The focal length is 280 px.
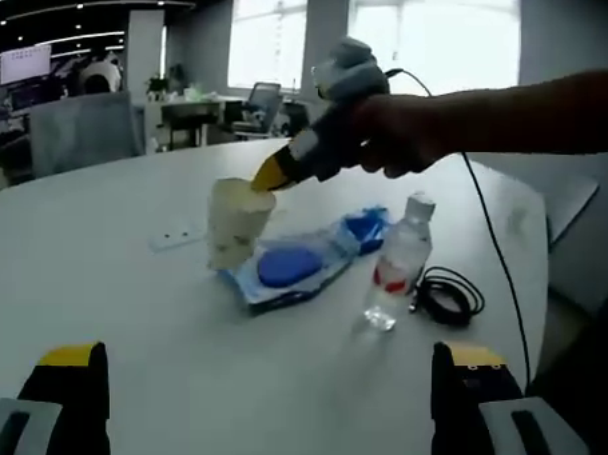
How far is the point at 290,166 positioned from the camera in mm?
257

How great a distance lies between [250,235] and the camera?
0.954ft

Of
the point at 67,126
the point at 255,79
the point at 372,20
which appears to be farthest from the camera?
the point at 255,79

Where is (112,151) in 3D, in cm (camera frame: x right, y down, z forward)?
(-72.0, -28.1, 86.7)

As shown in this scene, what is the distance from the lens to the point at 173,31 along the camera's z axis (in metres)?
4.37

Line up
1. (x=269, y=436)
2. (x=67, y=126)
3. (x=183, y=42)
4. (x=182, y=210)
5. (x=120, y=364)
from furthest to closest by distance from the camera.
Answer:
(x=183, y=42)
(x=67, y=126)
(x=182, y=210)
(x=120, y=364)
(x=269, y=436)

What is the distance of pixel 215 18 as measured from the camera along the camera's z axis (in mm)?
3640

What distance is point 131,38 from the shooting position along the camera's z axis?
11.296 ft

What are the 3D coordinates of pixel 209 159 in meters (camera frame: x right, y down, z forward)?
(-0.295, -0.211, 0.832)

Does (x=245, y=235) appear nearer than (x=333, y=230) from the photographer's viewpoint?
Yes

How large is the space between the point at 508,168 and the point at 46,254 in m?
2.35

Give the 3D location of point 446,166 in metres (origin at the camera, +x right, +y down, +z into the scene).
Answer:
(0.630, -0.260, 1.111)

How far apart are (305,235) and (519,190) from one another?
1114 mm

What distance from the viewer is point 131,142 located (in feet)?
3.00

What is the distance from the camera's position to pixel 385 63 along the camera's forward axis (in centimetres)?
214.6

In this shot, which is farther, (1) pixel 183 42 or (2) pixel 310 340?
(1) pixel 183 42

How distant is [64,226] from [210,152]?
1.791 ft

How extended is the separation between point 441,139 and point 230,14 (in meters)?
4.67

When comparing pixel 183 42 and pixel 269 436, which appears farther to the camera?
pixel 183 42

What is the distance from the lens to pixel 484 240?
556 millimetres

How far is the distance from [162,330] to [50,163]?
92.1 cm

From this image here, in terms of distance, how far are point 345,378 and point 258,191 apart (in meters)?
0.22

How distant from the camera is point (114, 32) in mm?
3530
